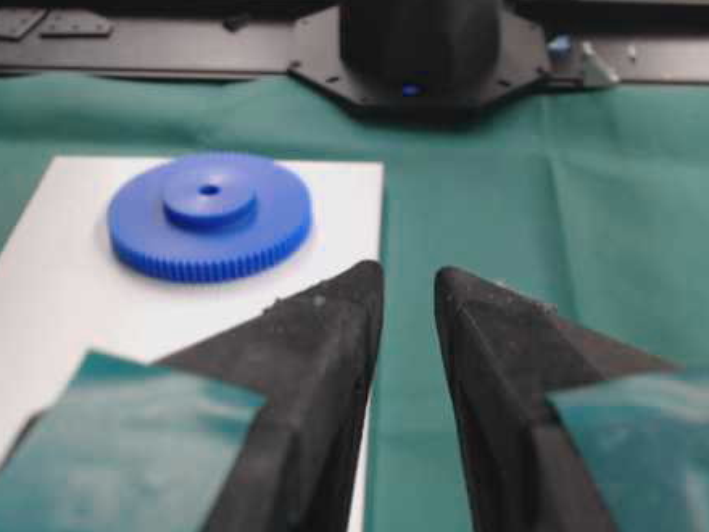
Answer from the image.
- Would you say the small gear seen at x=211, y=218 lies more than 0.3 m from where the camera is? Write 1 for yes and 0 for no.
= 1
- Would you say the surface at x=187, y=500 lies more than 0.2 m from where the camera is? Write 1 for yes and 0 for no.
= 0
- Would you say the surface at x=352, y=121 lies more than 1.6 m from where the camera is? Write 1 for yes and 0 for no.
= 0
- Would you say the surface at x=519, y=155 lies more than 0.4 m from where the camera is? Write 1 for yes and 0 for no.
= 1
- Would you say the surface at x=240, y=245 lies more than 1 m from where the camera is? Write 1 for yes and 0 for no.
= 0
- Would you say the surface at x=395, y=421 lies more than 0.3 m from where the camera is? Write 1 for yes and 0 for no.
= 1
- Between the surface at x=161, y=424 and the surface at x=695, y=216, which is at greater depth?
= surface at x=695, y=216
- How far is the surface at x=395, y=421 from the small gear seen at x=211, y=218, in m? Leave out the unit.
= 0.164
